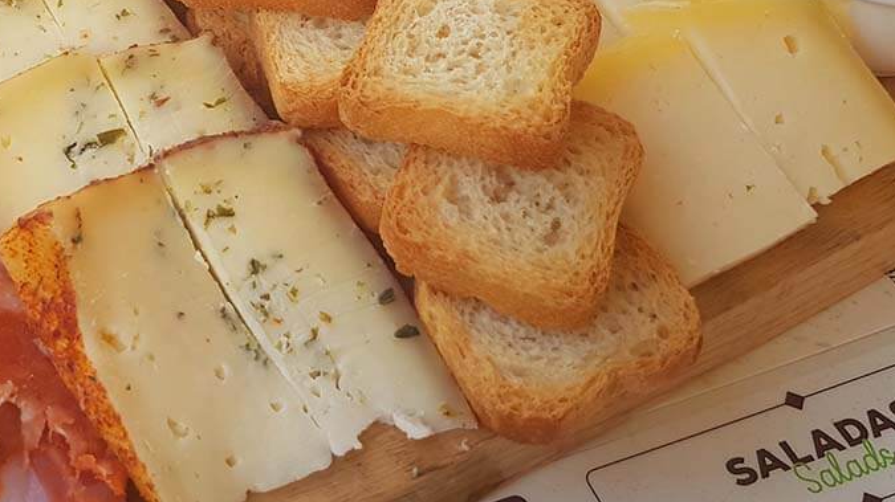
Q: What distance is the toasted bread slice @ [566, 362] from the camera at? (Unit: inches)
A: 11.6 inches from the camera.
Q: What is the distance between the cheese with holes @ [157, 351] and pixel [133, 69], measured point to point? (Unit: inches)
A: roughly 2.6 inches
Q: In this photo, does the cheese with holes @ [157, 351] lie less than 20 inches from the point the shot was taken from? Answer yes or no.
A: Yes
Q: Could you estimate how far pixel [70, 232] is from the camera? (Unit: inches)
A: The depth is 11.6 inches.
